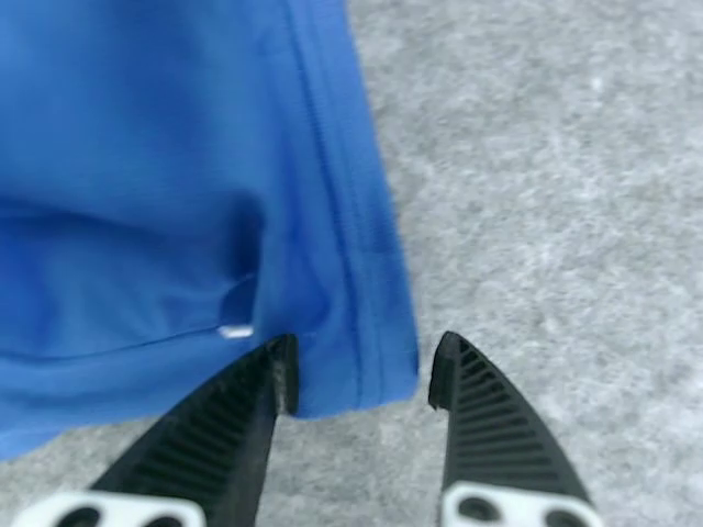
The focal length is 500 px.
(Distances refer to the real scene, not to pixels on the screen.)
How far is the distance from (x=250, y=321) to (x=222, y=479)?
0.055m

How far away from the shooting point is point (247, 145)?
0.130 metres

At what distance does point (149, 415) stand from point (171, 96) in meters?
0.089

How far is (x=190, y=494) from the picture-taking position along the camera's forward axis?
0.080m

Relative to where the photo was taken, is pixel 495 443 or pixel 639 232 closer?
pixel 495 443

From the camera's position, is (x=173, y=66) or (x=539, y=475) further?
(x=173, y=66)

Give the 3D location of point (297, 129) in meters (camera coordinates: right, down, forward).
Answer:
(-0.012, -0.033, 0.130)

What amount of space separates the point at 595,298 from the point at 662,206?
3.0 cm

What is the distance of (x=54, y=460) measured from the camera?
16.9cm

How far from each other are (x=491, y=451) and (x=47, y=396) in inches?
4.74

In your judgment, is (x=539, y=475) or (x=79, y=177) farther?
(x=79, y=177)

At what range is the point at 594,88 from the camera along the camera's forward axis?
5.25 inches

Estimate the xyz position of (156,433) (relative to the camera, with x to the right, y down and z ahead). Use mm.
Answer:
(-33, 31, 89)

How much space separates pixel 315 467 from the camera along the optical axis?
0.515ft

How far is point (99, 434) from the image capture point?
0.544ft

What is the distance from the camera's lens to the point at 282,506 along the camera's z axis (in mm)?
160

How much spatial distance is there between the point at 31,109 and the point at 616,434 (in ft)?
0.602

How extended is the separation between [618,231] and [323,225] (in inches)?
3.18

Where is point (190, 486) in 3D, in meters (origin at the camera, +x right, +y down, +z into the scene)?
(-0.025, 0.037, 0.081)

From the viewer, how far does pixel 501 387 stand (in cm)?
10.3

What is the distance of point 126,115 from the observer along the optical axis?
130 millimetres
